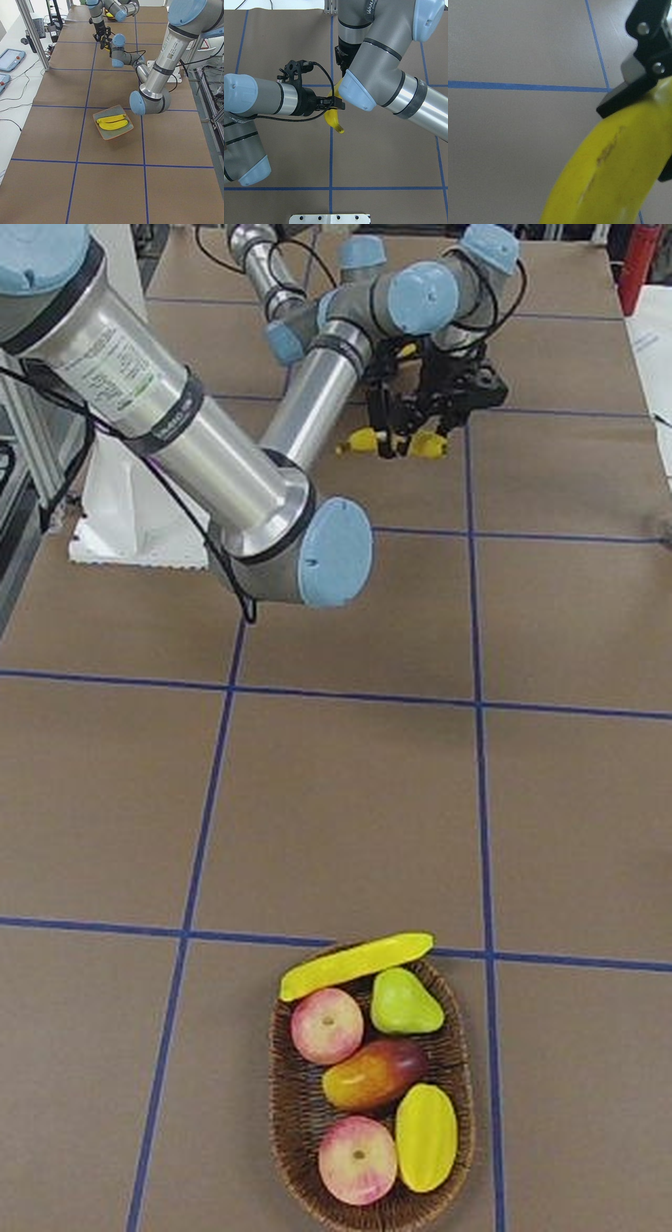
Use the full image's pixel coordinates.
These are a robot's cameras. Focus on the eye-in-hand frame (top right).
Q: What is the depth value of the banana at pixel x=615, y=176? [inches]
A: 4.7 inches.
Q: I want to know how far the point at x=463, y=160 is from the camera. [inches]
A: 11.8 inches.
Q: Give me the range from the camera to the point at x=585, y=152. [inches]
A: 5.2 inches.
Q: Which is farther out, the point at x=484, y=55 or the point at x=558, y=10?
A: The point at x=558, y=10.
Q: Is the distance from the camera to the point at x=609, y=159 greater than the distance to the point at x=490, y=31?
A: No.
